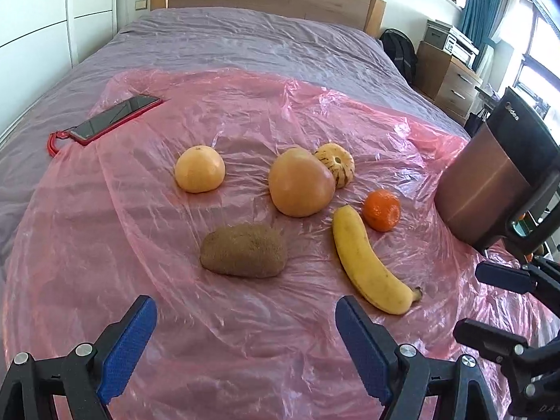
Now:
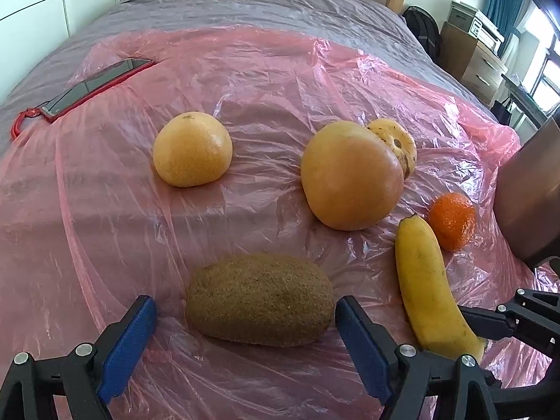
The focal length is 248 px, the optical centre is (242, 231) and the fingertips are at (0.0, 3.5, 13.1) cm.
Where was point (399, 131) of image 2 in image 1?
[339, 151]
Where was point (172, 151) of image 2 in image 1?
[188, 171]
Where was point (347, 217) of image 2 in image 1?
[295, 207]
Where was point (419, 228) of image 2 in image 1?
[347, 212]
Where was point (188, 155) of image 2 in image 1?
[198, 174]
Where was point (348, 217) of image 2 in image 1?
[296, 207]
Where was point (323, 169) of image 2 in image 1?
[279, 179]
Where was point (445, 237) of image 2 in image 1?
[374, 220]
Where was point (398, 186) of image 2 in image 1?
[329, 187]
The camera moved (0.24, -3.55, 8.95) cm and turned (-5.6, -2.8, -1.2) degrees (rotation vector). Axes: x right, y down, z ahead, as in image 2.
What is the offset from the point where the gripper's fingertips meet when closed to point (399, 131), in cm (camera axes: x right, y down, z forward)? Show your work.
Same point in image 1: (339, 151)
Lens distortion: too large to triangulate
Depth by eye ≈ 16.1 cm
Right of the camera ≈ 12.8 cm
Down from the camera ≈ -8.2 cm
From the fingertips = (right, down, depth) - fingertips = (12.8, -8.2, 16.1) - (0.0, 3.5, 13.1) = (12.8, -11.7, 3.0) cm
Would closing now pinch that exact spot? no
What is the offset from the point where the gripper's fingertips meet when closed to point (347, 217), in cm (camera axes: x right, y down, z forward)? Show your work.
Same point in image 1: (295, 207)
Lens distortion: too large to triangulate
Depth by eye ≈ 13.3 cm
Right of the camera ≈ 6.0 cm
Down from the camera ≈ -0.8 cm
From the fingertips = (right, down, depth) - fingertips = (6.0, -0.8, 13.3) - (0.0, 3.5, 13.1) = (6.0, -4.3, 0.2) cm
Would closing now pinch that exact spot? no
